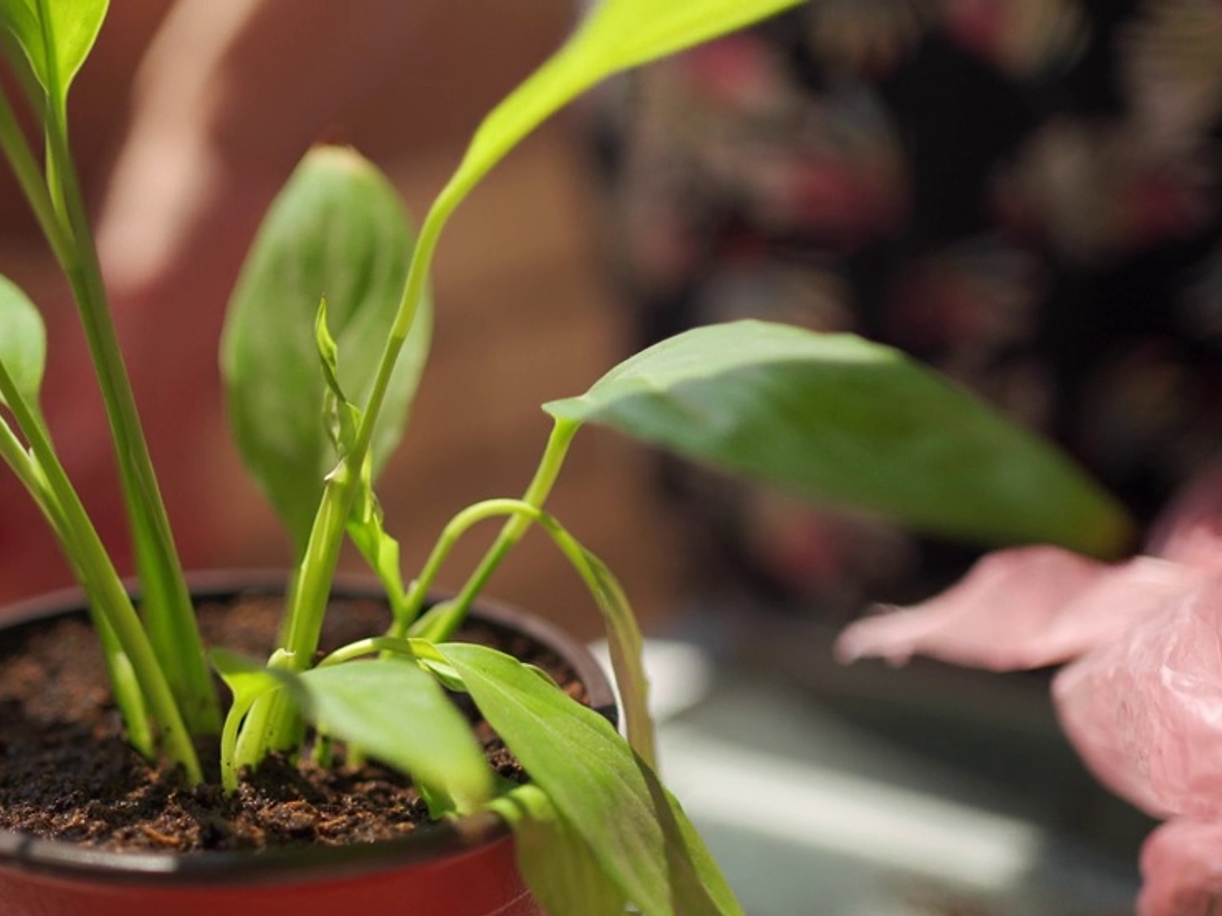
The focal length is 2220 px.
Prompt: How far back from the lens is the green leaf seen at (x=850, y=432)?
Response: 0.298 metres

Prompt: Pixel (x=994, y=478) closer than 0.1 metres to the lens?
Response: nope

